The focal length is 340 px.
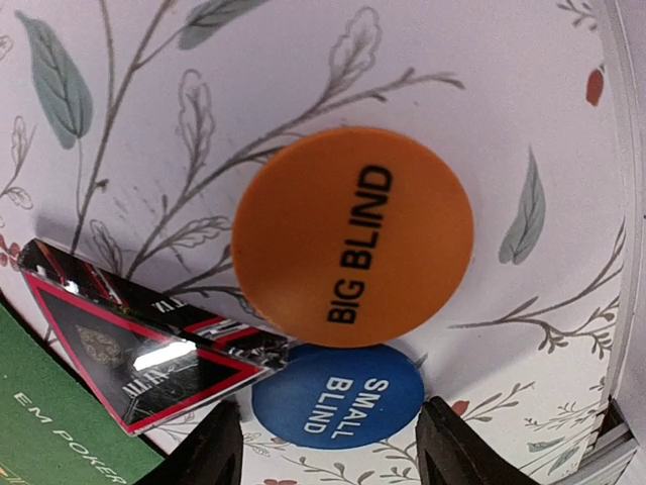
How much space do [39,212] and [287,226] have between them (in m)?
0.060

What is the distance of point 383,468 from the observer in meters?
0.114

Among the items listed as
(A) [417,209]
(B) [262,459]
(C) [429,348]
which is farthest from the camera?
(B) [262,459]

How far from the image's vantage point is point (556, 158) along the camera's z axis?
0.200ft

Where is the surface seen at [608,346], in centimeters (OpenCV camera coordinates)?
(10.3, 3.8, 9.1)

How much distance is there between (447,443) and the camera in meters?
0.067

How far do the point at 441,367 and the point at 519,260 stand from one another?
0.119 feet

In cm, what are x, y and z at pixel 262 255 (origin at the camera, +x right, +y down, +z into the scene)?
(-1.2, 0.3, 6.5)

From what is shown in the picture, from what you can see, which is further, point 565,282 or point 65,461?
point 65,461

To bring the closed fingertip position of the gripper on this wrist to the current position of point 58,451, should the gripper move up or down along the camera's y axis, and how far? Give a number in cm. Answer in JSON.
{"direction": "down", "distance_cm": 5.1}

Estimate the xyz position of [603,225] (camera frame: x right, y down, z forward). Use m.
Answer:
(0.072, -0.004, 0.069)

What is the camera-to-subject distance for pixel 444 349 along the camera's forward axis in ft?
0.273

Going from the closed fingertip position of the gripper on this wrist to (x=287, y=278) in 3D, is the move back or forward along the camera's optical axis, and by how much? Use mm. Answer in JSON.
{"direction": "back", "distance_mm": 26}

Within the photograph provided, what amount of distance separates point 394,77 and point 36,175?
0.078 metres

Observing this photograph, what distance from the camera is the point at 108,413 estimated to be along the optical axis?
93mm

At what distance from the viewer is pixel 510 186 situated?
2.50 inches

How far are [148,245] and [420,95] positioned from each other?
0.200 feet

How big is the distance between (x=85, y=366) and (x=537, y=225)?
11.6 centimetres

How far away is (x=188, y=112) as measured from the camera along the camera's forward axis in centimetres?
5.5

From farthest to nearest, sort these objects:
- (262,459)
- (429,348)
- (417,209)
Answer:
(262,459), (429,348), (417,209)

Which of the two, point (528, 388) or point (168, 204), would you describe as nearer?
point (168, 204)

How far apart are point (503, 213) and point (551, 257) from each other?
0.069 ft

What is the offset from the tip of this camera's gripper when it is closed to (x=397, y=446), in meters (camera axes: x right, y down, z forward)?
(0.024, 0.021, 0.012)

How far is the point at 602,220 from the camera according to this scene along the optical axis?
68 millimetres

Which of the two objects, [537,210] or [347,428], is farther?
[347,428]

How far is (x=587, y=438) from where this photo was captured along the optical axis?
0.421 ft

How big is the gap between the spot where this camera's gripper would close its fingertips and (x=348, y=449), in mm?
17
